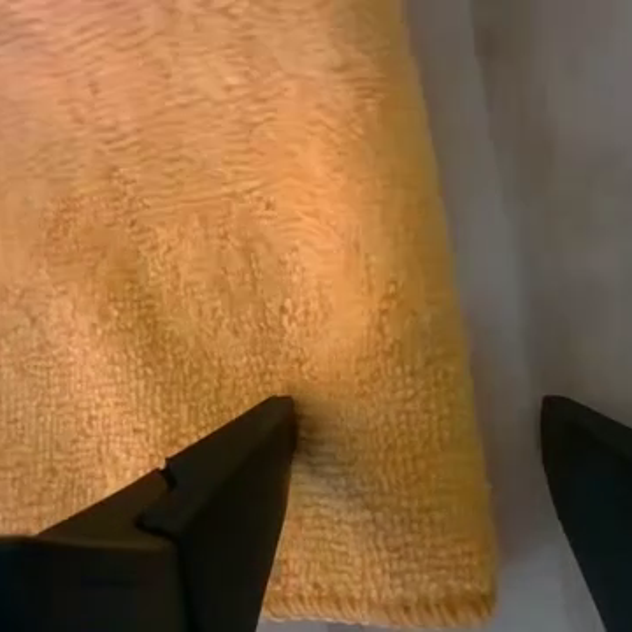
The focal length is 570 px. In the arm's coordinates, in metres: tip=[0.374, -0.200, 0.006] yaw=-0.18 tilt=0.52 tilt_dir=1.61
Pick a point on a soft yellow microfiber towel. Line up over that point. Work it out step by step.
Soft yellow microfiber towel: pixel (122, 222)
Spot straight below the gripper: (419, 420)
Error right in the image ~ -0.057 m
Error up in the image ~ 0.038 m
Image right, in the arm's axes = (cos(yaw), sin(yaw)) = (cos(-0.18), sin(-0.18)) = (0.984, -0.179)
Image up, in the arm's axes = (-sin(yaw), cos(yaw)) = (0.179, 0.984)
Move = error right * image right + error up * image up = -0.057 * (0.984, -0.179) + 0.038 * (0.179, 0.984) = (-0.049, 0.048) m
Target = tip + move = (0.374, -0.200) + (-0.049, 0.048) = (0.325, -0.152) m
Length of the move = sqrt((-0.049)**2 + 0.048**2) = 0.069 m
Already lined up (within 0.02 m)? 0.069 >= 0.02, so no
